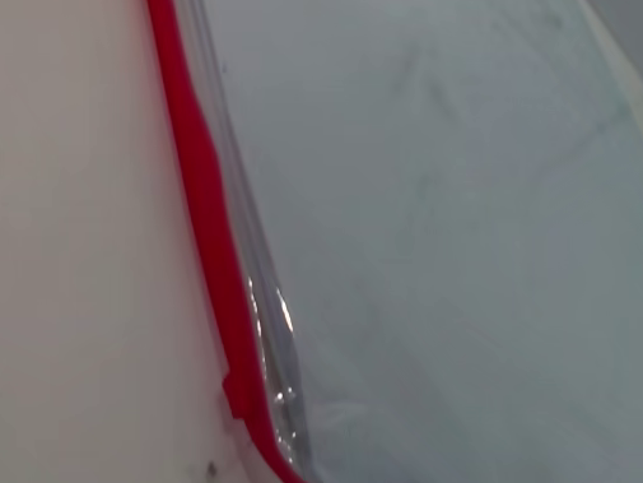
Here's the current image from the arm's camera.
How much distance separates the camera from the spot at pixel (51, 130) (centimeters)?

Approx. 21.0 cm.

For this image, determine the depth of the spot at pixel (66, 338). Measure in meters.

Approx. 0.188 m.

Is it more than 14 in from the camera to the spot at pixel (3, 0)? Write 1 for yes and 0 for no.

0

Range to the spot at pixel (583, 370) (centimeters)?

Approx. 26.9 cm.

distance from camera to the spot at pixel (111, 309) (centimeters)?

Approx. 19.6 cm.

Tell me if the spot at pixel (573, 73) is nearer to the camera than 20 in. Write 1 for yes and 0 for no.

1

